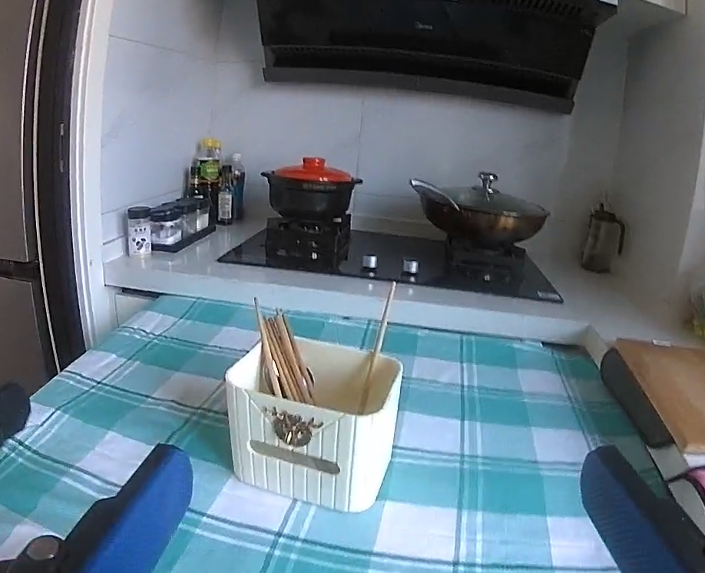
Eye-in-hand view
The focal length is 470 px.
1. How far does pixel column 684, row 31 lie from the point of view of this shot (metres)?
~0.793 metres.
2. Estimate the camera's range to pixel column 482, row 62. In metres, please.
~1.120 metres.
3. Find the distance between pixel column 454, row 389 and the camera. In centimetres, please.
~69.6 centimetres.
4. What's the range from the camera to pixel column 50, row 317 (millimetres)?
~946 millimetres.
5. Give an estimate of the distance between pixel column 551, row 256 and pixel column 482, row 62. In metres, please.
~0.615 metres.
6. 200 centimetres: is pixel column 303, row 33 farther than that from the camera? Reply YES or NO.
NO.
